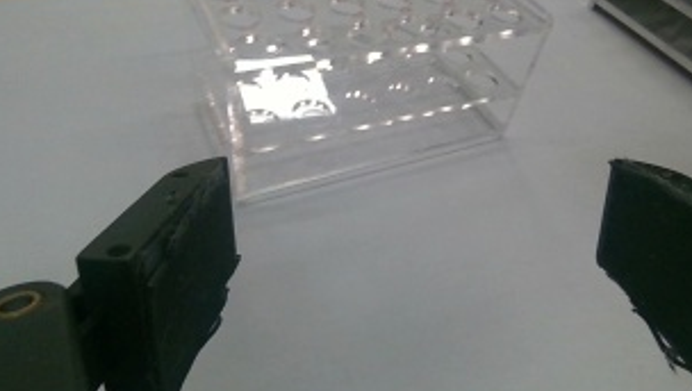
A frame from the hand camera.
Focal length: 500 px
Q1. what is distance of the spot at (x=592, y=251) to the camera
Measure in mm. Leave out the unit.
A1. 227

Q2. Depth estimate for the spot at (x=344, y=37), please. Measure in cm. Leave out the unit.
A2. 20.0

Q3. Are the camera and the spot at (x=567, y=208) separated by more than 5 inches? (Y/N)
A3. Y

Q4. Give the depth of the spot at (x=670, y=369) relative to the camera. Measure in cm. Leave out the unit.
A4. 19.1

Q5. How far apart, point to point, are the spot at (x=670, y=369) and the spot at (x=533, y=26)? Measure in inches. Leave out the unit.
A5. 6.1

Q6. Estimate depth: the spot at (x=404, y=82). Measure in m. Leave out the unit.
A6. 0.224

